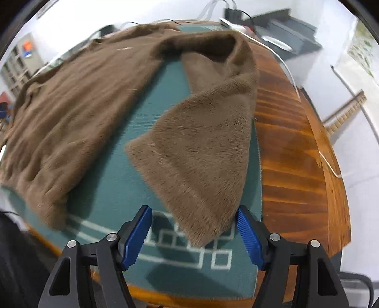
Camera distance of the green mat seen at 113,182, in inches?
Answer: 5.2 in
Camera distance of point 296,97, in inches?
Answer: 7.9 in
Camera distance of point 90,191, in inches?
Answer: 5.0 in
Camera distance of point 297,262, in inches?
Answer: 2.0 in
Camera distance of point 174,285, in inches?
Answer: 3.3 in
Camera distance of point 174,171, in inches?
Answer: 4.7 in
